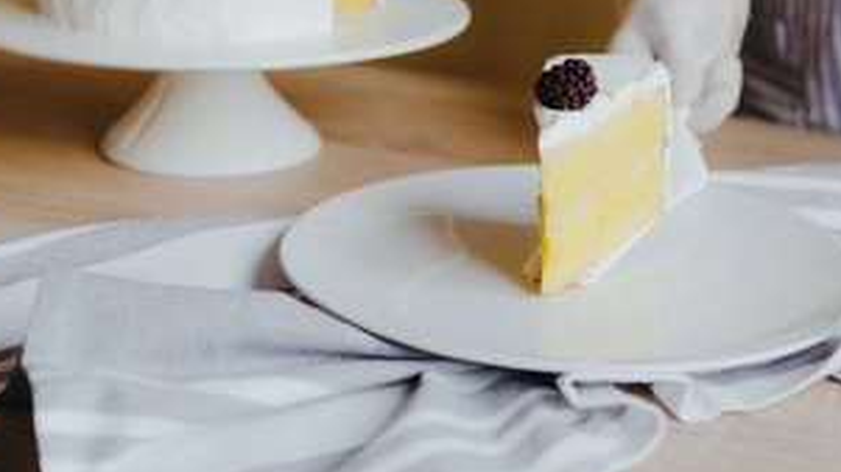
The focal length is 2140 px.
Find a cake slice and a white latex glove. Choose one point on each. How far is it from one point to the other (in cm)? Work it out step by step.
Cake slice: pixel (599, 163), depth: about 96.5 cm
White latex glove: pixel (685, 37), depth: about 113.7 cm
Difference across the image: about 8.0 cm
Depth difference = 113.7 - 96.5 = 17.2 cm
Total distance = sqrt(difference across the image^2 + depth difference^2) = sqrt(8.0^2 + 17.2^2) = 19.0 cm
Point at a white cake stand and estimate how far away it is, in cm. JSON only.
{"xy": [213, 79], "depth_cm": 114.2}
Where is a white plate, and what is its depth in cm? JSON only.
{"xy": [599, 328], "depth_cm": 90.1}
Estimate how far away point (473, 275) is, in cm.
94.5
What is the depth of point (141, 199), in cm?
108.5
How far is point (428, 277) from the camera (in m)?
0.938
